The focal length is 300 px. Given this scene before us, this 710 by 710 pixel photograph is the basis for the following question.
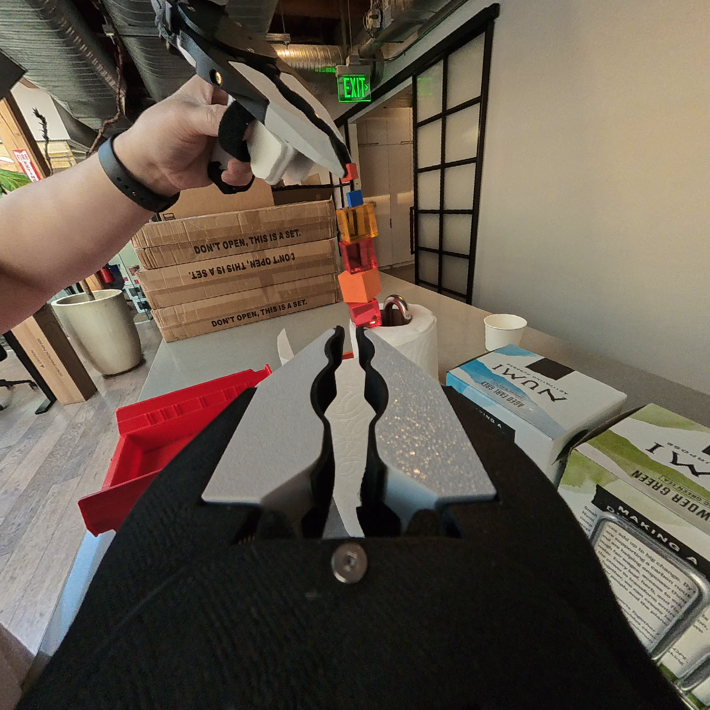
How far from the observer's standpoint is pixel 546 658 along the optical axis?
1.59 inches

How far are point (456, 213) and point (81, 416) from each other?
3882mm

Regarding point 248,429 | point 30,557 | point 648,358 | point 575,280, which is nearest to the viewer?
point 248,429

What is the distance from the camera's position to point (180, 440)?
0.60 meters

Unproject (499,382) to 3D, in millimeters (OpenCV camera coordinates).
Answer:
(101, 19, 209)

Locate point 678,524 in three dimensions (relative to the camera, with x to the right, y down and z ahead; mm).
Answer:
(131, 68, 120)

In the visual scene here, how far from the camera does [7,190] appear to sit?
2356mm

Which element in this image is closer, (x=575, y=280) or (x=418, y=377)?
(x=418, y=377)

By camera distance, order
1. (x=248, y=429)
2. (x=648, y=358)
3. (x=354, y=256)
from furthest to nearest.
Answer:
(x=648, y=358)
(x=354, y=256)
(x=248, y=429)

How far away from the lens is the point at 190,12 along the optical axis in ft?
0.67

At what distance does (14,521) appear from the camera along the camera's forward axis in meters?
1.73

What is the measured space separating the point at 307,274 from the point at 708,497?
1.15 metres

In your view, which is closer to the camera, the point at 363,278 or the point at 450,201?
the point at 363,278

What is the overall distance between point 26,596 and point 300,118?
226.4cm

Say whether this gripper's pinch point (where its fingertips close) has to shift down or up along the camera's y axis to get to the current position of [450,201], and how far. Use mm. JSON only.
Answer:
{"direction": "up", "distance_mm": 1487}

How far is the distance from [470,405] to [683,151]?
2.30m

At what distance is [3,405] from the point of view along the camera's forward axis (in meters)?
2.94

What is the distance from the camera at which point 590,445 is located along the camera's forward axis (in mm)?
154

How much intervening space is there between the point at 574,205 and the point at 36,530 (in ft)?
12.36

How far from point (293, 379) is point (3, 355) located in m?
4.50

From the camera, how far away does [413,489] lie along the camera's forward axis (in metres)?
0.07

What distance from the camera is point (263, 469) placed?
7.0 cm

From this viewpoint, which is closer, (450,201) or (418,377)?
(418,377)

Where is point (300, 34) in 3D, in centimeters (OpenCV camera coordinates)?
(-65.2, -382.3, 355.8)

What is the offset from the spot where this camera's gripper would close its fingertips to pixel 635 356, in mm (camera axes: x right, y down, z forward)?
(1756, 21, 1710)

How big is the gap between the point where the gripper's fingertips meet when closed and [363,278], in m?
0.11

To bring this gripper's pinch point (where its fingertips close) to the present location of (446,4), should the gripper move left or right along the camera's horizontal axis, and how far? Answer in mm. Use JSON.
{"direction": "right", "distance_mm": 700}
